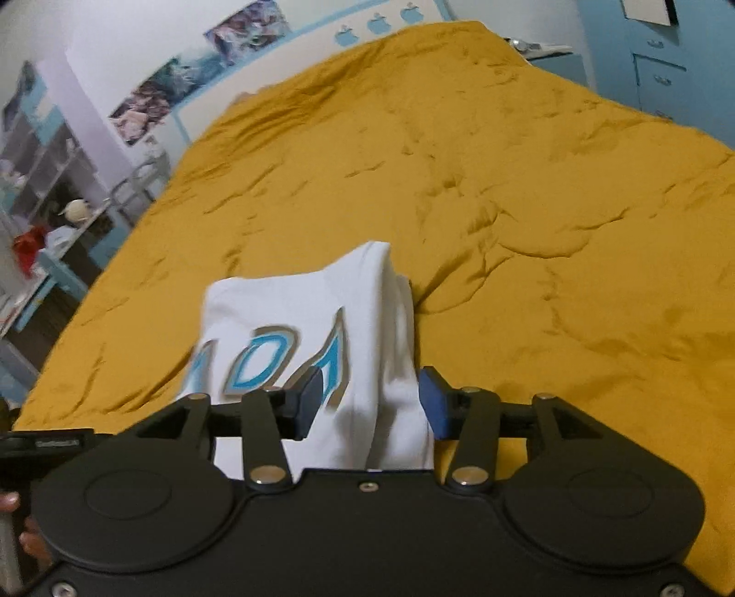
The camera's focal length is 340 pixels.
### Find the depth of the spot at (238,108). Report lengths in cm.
127.7 cm.

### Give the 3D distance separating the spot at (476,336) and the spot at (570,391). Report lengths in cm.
7.3 cm.

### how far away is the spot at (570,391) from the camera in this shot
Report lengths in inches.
6.2 in.

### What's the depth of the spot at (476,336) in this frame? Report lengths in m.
0.213 m.

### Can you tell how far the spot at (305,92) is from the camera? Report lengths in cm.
116.3 cm.

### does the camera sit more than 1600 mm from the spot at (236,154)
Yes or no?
No.

